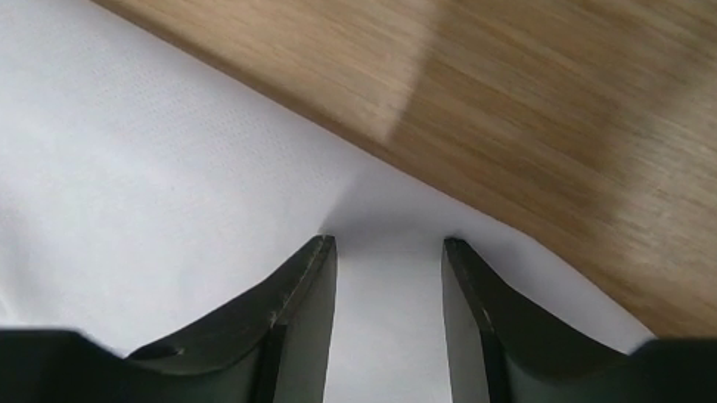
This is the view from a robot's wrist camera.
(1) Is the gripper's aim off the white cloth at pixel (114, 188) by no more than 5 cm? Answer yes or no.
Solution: No
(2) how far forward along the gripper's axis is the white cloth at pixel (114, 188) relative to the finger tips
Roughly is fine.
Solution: 1 in from the fingertips.
